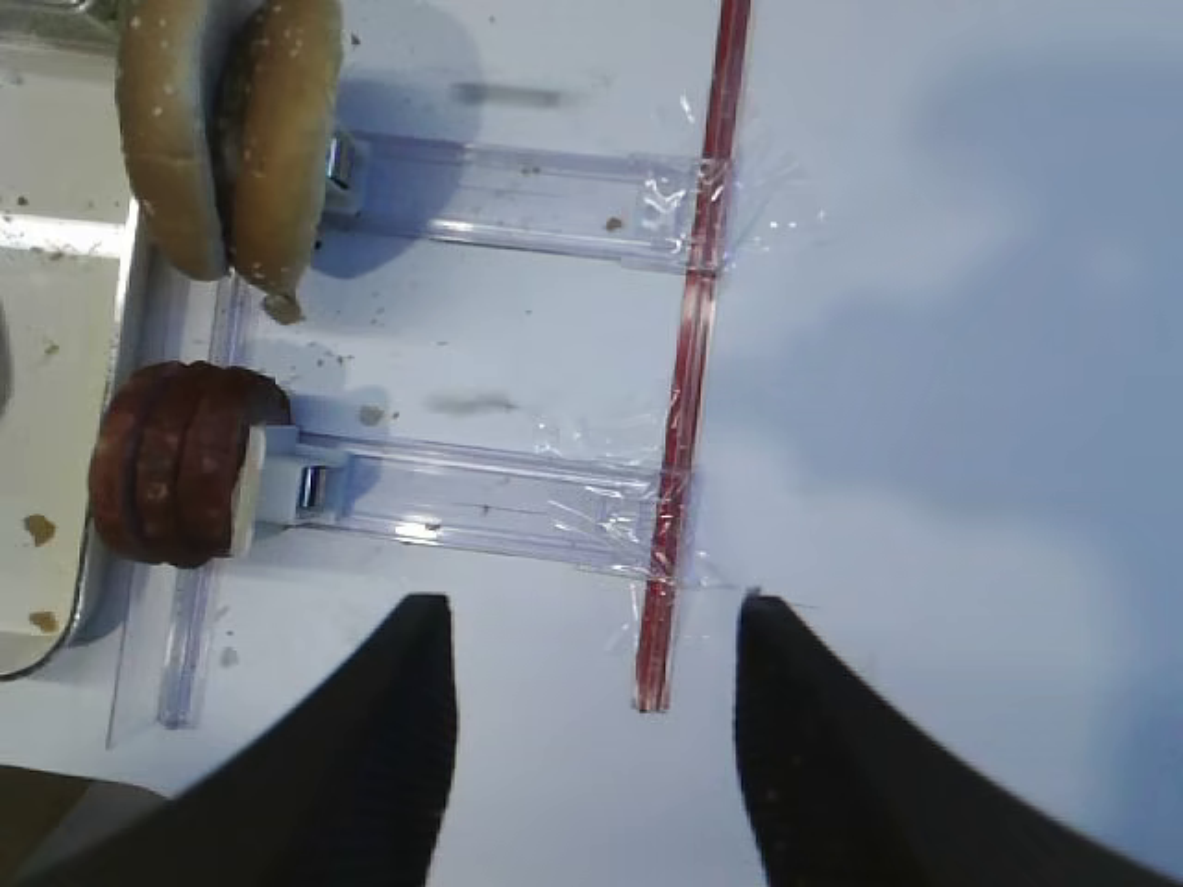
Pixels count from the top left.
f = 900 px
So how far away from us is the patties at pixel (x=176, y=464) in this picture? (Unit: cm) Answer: I'd say 26.7 cm.
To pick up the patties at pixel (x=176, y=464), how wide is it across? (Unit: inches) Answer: Close to 1.8 in.
